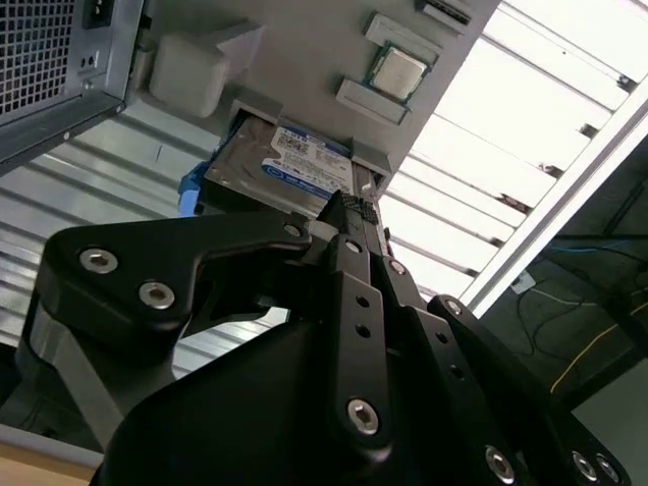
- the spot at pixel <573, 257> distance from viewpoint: 131.1 cm
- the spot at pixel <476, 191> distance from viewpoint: 36.0 cm
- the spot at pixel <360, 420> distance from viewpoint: 6.3 cm
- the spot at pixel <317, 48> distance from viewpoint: 29.4 cm
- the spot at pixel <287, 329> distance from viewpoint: 8.6 cm
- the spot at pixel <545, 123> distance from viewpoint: 32.7 cm
